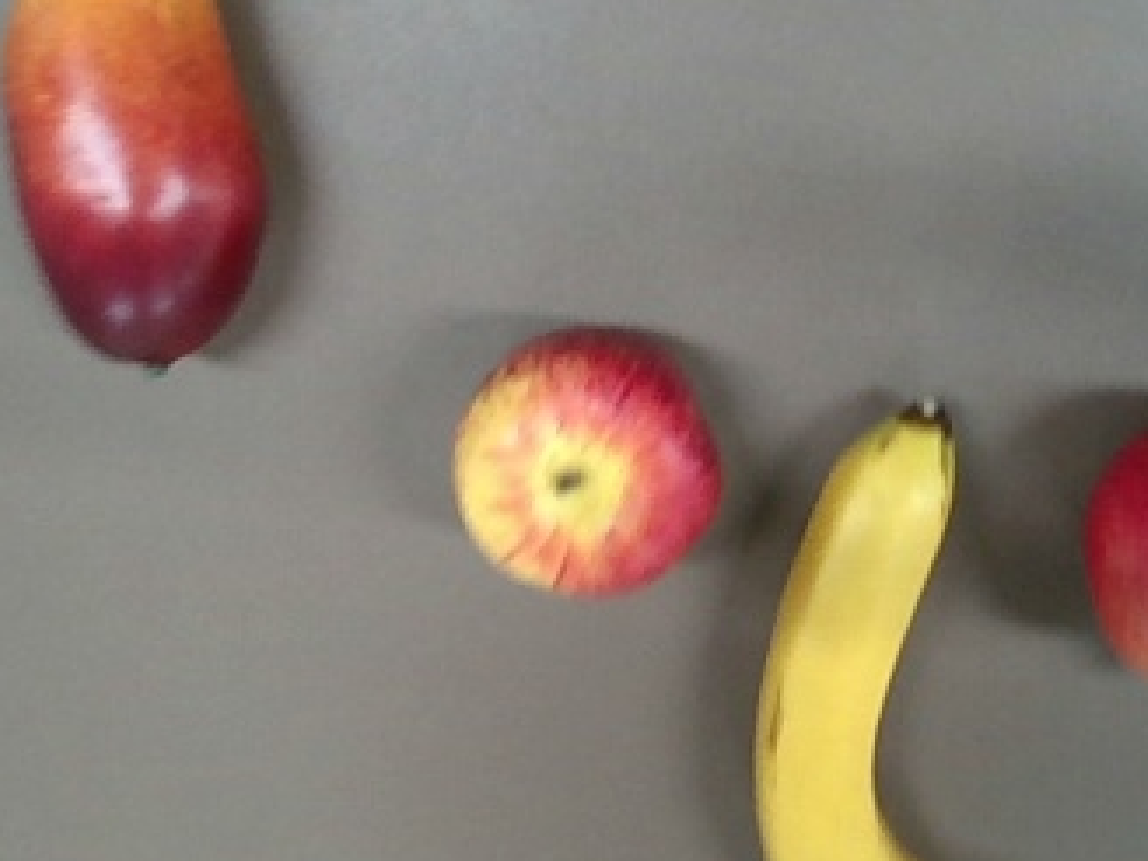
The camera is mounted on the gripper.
A gripper closing on the apple at 589,470 needs an opening of about 6.9 centimetres.
Measured from the camera, the apple at 589,470 is 35.2 centimetres away.
The segment joining the apple at 589,470 and the long banana at 876,530 has a length of 8.7 centimetres.
